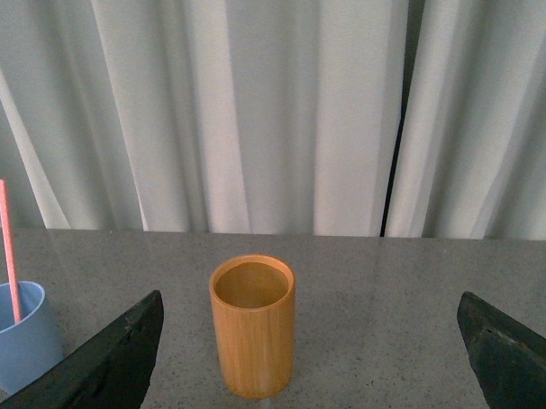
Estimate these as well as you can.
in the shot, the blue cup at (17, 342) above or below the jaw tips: below
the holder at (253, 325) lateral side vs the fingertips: left
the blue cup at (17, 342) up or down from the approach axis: down
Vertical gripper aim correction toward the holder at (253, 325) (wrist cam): down
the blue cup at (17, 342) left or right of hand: left
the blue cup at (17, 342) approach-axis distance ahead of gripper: 153 millimetres
